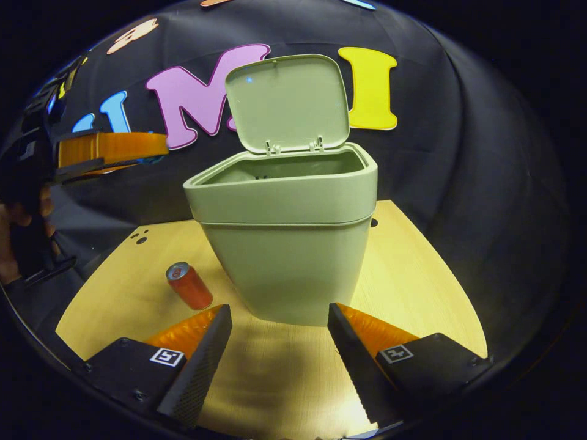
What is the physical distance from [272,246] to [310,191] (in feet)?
0.256

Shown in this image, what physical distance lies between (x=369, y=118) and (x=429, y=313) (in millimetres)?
544

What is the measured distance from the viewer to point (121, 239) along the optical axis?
0.675 meters

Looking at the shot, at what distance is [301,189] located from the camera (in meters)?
0.155

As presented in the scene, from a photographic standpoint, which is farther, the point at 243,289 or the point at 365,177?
the point at 243,289

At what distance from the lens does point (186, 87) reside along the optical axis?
338 mm

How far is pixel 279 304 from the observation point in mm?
266

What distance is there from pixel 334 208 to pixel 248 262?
124 millimetres

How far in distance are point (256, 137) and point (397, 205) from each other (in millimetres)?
575

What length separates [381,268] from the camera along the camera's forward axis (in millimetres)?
404

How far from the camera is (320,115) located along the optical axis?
27.6 cm

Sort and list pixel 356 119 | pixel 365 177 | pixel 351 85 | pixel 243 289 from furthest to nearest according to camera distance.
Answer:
pixel 356 119, pixel 351 85, pixel 243 289, pixel 365 177

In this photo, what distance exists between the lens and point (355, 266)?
0.211 m

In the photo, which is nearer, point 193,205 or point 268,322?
point 193,205

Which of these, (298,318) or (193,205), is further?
(298,318)

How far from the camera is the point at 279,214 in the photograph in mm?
170

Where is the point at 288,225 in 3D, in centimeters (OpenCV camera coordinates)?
(-0.5, 0.5, 17.6)

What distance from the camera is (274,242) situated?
0.633 feet

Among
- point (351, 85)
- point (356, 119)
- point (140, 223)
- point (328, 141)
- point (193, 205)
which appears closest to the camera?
point (193, 205)

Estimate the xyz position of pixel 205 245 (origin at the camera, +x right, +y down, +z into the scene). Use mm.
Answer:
(-267, 87, 555)

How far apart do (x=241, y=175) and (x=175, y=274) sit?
235 mm

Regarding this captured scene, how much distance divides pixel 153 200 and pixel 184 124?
1.207 feet

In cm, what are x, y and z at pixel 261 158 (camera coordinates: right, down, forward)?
(-5.3, -12.0, 32.0)
